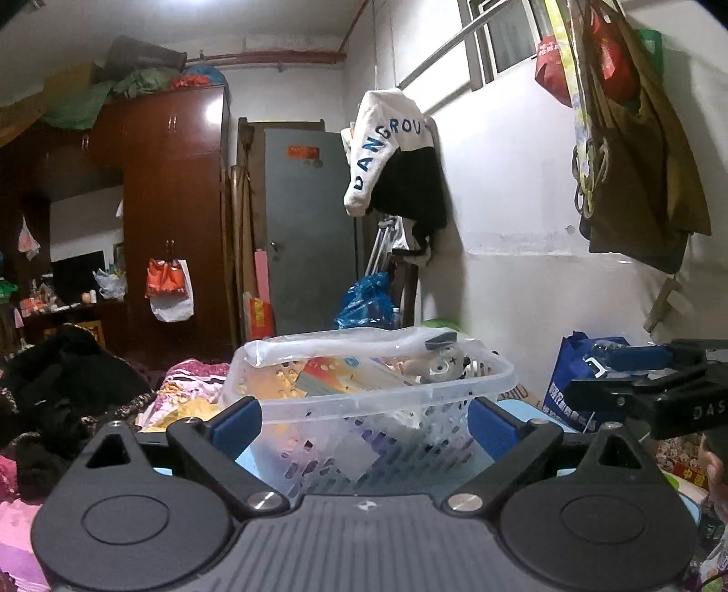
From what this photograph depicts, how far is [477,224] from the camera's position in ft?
4.145

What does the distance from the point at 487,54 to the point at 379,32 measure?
122.6 centimetres

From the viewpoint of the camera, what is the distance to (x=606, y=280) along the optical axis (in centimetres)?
72.1

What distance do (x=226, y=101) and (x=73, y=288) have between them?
198.9 cm

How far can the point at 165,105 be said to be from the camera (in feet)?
6.006

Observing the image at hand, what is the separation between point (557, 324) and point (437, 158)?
969mm

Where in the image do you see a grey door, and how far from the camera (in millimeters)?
(310, 228), 2697 millimeters

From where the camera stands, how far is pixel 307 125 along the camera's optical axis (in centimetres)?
265.5

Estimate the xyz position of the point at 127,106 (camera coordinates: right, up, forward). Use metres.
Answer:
(-1.813, 1.659, 1.719)

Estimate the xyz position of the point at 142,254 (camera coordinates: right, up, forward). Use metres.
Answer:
(-1.604, 0.494, 2.043)

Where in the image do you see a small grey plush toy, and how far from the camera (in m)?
(439, 364), 0.351 m

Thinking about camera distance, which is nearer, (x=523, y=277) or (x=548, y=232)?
(x=548, y=232)

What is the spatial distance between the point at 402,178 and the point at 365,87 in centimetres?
147.0

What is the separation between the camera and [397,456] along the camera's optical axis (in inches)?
12.13

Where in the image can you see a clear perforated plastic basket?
(378, 410)

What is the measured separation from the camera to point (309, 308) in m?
2.819

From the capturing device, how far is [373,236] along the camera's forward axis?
265.0 centimetres

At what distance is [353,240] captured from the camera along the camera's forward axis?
2.849m

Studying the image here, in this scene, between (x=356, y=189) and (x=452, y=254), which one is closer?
(x=356, y=189)
